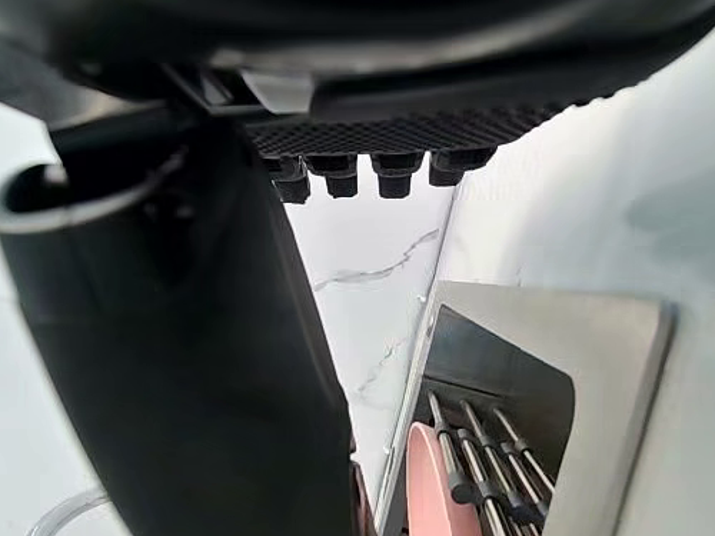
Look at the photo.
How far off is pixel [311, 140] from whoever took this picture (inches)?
About 2.9 inches
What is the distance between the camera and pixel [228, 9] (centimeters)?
About 4.6 centimeters
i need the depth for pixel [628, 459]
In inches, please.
About 2.9 inches
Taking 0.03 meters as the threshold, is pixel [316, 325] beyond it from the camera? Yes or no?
Yes
